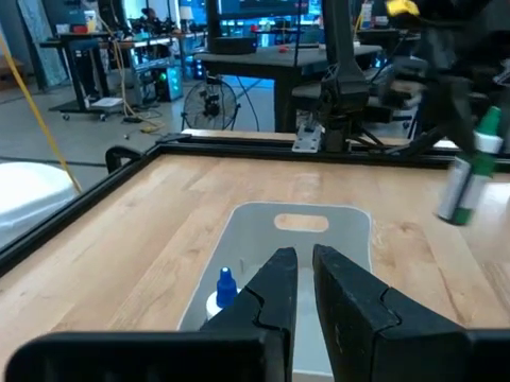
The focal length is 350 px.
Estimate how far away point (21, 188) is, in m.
1.138
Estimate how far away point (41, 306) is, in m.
0.352
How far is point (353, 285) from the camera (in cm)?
7.6
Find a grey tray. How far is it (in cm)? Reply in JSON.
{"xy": [252, 238], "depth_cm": 37.7}
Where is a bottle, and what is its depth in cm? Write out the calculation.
Location: (472, 170)
Edge pixels: (446, 221), (500, 114)
Size in the image = sqrt((500 - 446)^2 + (221 - 114)^2) = 120 px
True size: about 11.4 cm
Depth = focal length * true size / size in the image = 350 * 11.4 / 120 = 33.2 cm
